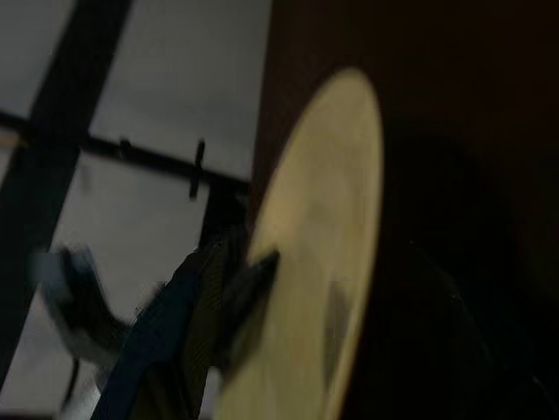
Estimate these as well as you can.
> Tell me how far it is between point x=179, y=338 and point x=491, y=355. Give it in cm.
about 6 cm
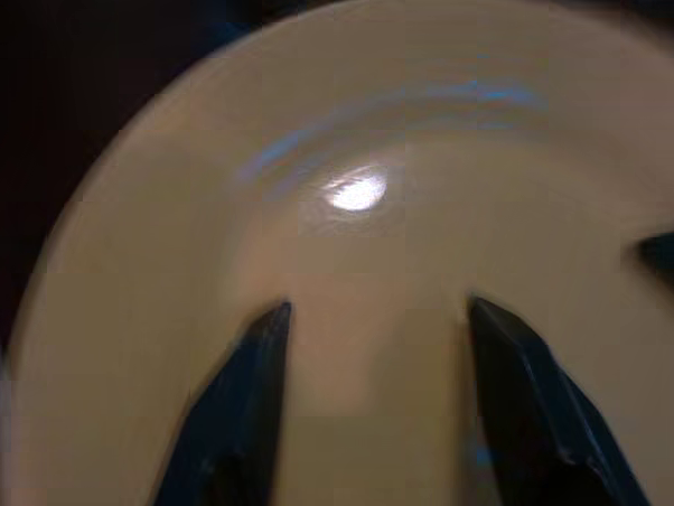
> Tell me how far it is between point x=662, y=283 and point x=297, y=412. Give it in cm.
about 9 cm
